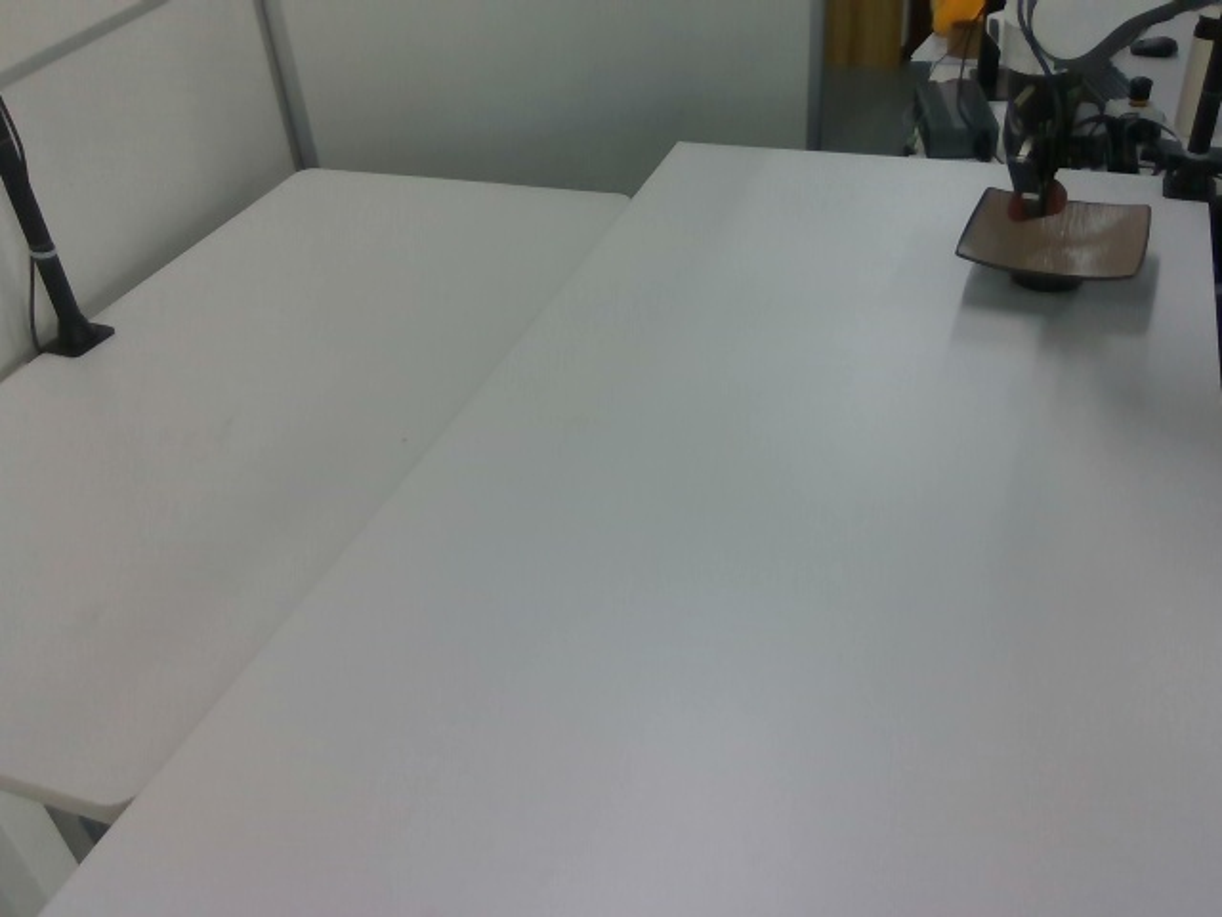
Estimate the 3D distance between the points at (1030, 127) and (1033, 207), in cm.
10.8
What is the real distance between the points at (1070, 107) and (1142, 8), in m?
0.23
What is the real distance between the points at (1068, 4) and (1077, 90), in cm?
21.0
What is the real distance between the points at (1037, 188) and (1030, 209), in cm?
4.7
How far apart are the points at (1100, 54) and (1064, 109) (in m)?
0.18
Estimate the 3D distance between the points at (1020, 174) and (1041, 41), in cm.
22.2
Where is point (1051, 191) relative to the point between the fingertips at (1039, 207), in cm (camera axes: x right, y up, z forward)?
1.0, 1.6, -0.8
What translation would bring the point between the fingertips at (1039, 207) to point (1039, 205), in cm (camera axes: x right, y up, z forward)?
-0.9, -0.3, -2.4
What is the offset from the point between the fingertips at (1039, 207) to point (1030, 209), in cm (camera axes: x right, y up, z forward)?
-1.8, -0.6, -1.9
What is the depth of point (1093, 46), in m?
1.05
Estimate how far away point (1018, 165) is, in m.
1.26
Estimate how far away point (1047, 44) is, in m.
1.07
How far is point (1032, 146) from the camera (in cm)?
126.3
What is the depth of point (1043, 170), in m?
1.30
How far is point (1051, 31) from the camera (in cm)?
106.4
